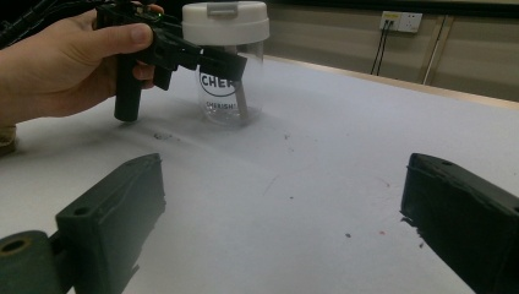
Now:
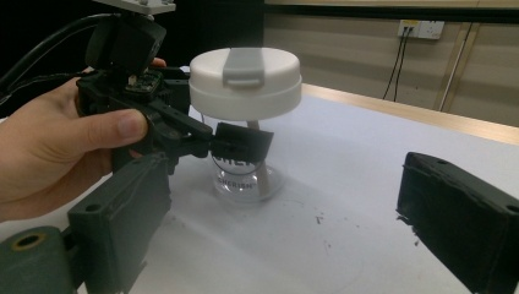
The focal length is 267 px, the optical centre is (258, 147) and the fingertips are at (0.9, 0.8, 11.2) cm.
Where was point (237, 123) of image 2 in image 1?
[218, 48]
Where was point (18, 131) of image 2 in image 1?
[52, 36]
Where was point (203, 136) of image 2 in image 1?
[194, 51]
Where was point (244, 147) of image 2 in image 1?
[224, 63]
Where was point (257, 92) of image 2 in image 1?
[232, 21]
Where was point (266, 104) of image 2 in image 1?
[239, 32]
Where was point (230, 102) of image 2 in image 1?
[212, 29]
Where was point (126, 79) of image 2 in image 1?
[135, 9]
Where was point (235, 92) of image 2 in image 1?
[216, 21]
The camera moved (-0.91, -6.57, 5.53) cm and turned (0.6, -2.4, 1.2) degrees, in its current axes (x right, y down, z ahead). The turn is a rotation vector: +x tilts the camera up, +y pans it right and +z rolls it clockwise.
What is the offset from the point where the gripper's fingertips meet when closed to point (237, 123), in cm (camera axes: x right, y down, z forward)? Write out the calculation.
In image 1: (218, 48)
Lens distortion: small
Without the rotation = (218, 48) rotated by (-0.6, 2.4, -1.2) degrees = (227, 52)
Parallax in y = 52 - 123 = -71 px
Pixels from centre = 52 - 147 = -95 px
Depth = (focal length × move down - pixels from centre × move ahead) / parallax = (267 × (-6.57) - (-95) × 5.53) / (-71) = (-1754.19 - (-525.35)) / (-71) = -1228.84 / (-71) = 17.3 cm
Right of the camera = (x - centre x) × depth / focal length = (237 - 258) × 17.3 / 267 = -1.4 cm
Down from the camera = (y - centre y) × depth / focal length = (123 - 147) × 17.3 / 267 = -1.6 cm
From the fingertips = (right, down, depth) - fingertips = (-1.4, -1.6, 17.3) - (0.9, 0.8, 11.2) = (-2.3, -2.4, 6.1) cm
Between the fingers? no
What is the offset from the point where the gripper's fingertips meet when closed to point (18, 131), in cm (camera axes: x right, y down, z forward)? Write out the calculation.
In image 1: (52, 36)
Lens distortion: small
Without the rotation = (52, 36) rotated by (-0.6, 2.4, -1.2) degrees = (68, 47)
Parallax in y = 47 - 131 = -84 px
Pixels from centre = 47 - 147 = -100 px
Depth = (focal length × move down - pixels from centre × move ahead) / parallax = (267 × (-6.57) - (-100) × 5.53) / (-84) = (-1754.19 - (-553)) / (-84) = -1201.19 / (-84) = 14.3 cm
Right of the camera ≈ -13.0 cm
Down from the camera ≈ -0.9 cm
From the fingertips = (right, down, depth) - fingertips = (-13.0, -0.9, 14.3) - (0.9, 0.8, 11.2) = (-13.9, -1.7, 3.1) cm
Between the fingers? no
